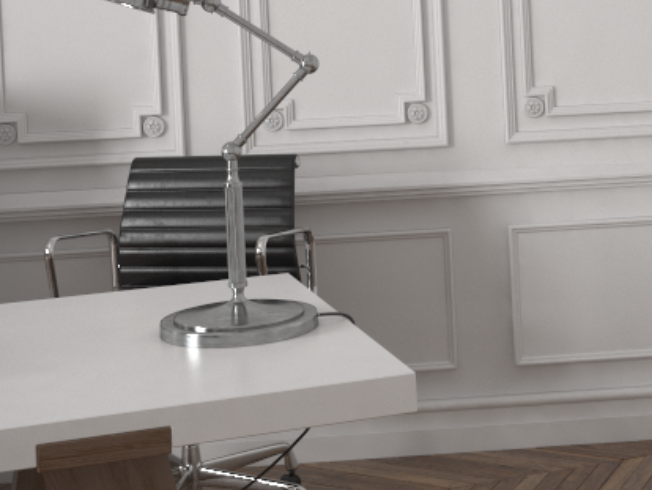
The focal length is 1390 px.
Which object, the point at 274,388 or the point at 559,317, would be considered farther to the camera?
the point at 559,317

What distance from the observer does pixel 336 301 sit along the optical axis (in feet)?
13.5

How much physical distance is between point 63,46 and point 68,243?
563 mm

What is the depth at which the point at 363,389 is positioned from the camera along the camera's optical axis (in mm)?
2100

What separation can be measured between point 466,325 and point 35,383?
6.87 ft

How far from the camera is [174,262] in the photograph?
3.78m

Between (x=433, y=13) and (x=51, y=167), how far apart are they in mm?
1176

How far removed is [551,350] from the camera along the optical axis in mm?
4120

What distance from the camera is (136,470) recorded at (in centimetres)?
212

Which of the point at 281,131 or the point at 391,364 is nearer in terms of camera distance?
the point at 391,364

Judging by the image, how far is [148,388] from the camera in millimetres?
2135

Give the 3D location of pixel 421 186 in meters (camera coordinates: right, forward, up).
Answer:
(0.27, 4.03, 0.17)

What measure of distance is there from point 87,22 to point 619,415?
6.28 ft

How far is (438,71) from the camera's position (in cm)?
400

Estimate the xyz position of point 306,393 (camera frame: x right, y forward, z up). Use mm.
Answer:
(-26, 2081, -209)

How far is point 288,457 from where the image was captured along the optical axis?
3.92 metres

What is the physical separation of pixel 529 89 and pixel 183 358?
198 centimetres

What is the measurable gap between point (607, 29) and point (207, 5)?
75.0 inches

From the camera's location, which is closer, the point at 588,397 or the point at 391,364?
the point at 391,364

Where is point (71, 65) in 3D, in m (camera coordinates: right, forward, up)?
(-0.73, 4.05, 0.52)

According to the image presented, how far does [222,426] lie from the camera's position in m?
2.06
